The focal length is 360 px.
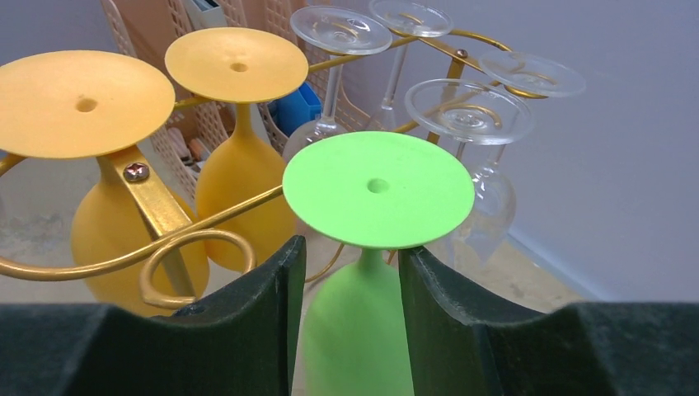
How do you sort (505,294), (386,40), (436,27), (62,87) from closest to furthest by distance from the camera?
(62,87) < (386,40) < (436,27) < (505,294)

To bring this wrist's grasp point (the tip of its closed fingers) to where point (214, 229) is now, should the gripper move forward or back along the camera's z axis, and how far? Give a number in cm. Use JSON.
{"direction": "back", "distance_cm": 2.3}

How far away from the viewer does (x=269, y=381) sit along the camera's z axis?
8.3cm

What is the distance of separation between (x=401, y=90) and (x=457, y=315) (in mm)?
618

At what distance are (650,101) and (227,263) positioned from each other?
1.544 feet

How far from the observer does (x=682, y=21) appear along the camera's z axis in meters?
0.350

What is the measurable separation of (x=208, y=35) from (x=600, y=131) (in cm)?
45.5

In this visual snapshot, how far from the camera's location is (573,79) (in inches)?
9.27

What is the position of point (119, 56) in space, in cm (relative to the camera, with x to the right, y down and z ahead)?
(-11.8, -7.4, 17.7)

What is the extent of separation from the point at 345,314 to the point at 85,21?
713mm

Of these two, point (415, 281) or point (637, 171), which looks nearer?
point (415, 281)

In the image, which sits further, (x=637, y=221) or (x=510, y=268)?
(x=510, y=268)

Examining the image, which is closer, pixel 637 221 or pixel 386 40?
pixel 386 40

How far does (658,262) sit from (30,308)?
601 millimetres

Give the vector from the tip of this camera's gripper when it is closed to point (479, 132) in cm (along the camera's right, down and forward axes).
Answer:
(6.6, -5.3, 3.7)

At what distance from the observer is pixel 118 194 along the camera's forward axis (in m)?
0.194

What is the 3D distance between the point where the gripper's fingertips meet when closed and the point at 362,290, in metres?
0.028

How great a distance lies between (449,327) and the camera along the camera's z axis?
6.9cm

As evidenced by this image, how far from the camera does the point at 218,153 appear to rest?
24.5 centimetres

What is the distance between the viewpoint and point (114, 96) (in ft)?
0.535

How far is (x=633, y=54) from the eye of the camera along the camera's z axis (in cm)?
38.6

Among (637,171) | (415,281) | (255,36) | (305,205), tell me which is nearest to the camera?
(415,281)

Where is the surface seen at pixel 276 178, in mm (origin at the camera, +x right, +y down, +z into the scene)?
(-56, -18, 253)

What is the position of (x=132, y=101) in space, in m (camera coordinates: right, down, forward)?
(-0.103, -0.047, 0.163)

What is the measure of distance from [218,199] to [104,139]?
0.338ft

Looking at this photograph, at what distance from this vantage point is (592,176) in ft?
1.549

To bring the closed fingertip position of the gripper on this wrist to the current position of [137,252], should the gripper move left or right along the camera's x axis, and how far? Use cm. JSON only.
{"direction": "left", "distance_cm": 7.1}
